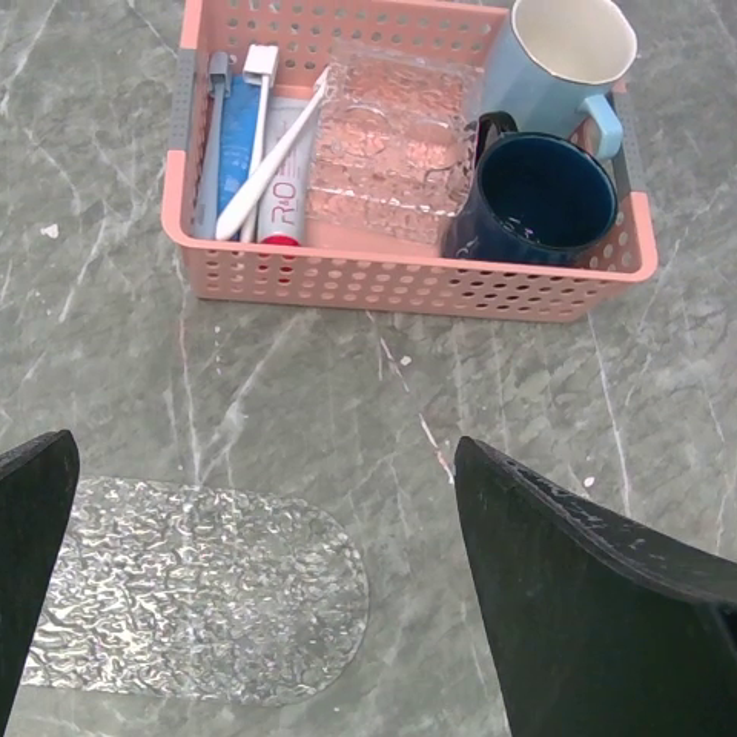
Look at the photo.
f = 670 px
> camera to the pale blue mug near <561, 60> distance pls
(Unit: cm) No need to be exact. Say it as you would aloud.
forty-three centimetres
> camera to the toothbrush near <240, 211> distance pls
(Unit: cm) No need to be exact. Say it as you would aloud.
forty-three centimetres
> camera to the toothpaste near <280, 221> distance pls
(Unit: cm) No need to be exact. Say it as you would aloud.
forty-four centimetres
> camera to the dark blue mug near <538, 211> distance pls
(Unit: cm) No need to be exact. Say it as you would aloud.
forty-six centimetres
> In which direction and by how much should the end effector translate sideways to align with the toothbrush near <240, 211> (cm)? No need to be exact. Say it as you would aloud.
left by three centimetres
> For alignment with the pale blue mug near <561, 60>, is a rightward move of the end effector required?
yes
